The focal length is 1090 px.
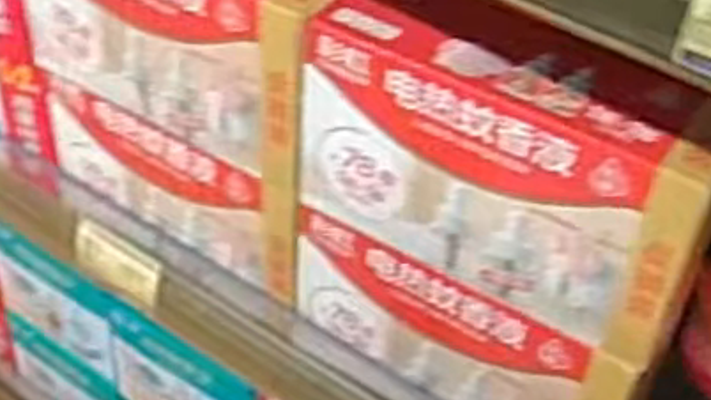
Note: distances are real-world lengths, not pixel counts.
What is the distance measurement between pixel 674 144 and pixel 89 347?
52.7 centimetres

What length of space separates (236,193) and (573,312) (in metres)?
0.191

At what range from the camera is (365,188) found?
50.1cm

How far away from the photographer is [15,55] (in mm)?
633

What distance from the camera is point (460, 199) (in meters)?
0.468

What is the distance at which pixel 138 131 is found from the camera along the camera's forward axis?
595 millimetres

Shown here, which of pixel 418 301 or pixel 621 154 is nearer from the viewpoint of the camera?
pixel 621 154

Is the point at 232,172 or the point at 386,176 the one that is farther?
the point at 232,172

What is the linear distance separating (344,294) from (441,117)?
14.5cm

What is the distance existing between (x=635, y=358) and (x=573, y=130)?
11.1cm

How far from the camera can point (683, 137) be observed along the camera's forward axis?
1.378 feet

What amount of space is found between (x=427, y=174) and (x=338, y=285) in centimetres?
11.0

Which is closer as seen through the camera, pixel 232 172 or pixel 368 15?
pixel 368 15

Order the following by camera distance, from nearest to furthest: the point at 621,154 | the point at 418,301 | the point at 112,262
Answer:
the point at 621,154, the point at 418,301, the point at 112,262

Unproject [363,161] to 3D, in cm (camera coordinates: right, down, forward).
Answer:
(0.4, -1.7, 49.0)

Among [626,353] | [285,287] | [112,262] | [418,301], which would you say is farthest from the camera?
[112,262]

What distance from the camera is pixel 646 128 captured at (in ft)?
1.371

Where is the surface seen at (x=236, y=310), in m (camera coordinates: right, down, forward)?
(-0.070, 0.065, 0.639)

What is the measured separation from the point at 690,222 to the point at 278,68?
7.62 inches

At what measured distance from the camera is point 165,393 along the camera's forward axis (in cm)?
74.7

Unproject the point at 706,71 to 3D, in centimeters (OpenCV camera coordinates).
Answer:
(11.1, -4.1, 34.7)

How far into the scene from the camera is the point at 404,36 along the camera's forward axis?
0.459m

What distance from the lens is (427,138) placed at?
0.461m
